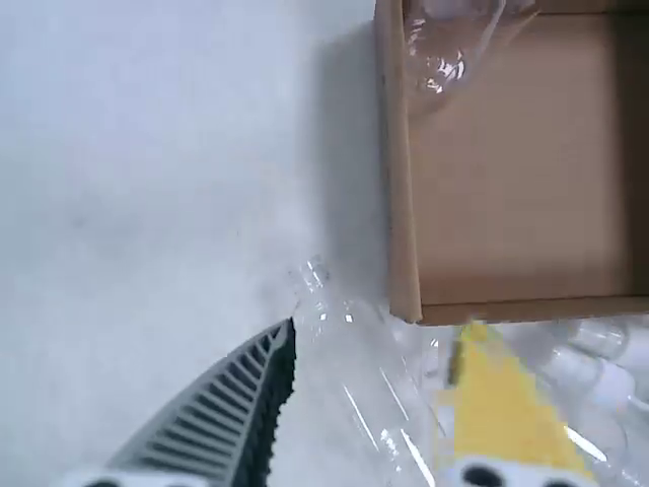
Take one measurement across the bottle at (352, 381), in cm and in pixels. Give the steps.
True size ≈ 5.1 cm
Edge pixels: (309, 403), (400, 357)
Apparent size = √((400 - 309)² + (403 - 357)²) = 102 px
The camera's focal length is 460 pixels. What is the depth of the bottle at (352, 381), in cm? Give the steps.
Distance = focal length · true size / apparent size = 460 · 5.1 / 102 = 23.0 cm
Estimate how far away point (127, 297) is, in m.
0.226
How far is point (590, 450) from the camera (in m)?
0.234
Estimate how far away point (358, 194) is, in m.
0.227
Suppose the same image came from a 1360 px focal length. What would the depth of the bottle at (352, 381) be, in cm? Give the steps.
Distance = focal length · true size / apparent size = 1360 · 5.1 / 102 = 68.0 cm
